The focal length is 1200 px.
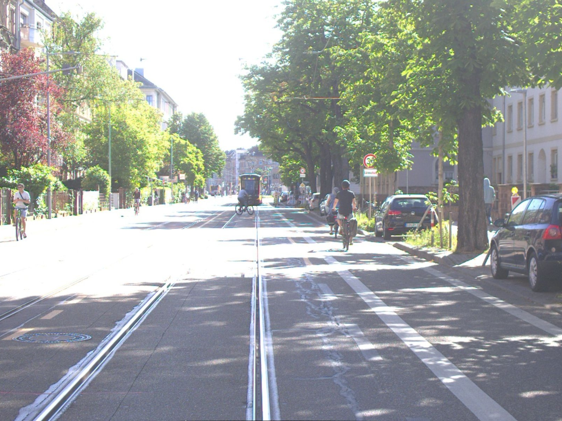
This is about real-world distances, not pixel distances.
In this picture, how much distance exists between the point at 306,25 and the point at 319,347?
54231 millimetres

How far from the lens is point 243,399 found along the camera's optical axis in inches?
345

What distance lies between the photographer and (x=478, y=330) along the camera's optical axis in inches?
527

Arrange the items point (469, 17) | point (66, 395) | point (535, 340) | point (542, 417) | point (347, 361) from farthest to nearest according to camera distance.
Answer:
point (469, 17)
point (535, 340)
point (347, 361)
point (66, 395)
point (542, 417)

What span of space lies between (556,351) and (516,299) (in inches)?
226

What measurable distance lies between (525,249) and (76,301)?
7546 millimetres

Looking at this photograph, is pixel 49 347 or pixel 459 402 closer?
pixel 459 402

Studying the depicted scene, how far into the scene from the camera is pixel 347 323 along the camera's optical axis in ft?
45.0

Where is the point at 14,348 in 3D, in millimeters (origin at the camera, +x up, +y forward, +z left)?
(-1268, 11096, 2461)

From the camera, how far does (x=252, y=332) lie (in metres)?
12.5

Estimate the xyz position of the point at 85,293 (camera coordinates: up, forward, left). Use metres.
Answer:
(-1.17, 17.10, 2.78)

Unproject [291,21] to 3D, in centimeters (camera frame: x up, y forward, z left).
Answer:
(1033, 6623, -58)

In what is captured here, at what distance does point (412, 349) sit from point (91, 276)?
31.9ft

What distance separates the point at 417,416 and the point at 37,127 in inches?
2099

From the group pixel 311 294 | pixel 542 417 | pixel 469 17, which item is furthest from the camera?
pixel 469 17

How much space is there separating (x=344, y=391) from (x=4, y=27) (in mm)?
71216

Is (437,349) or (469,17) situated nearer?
(437,349)

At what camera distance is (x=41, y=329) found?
12.9 meters

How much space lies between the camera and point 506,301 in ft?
55.2

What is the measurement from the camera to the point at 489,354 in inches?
449

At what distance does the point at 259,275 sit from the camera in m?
20.5

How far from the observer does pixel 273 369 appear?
32.7 ft

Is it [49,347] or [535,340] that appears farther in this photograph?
[535,340]
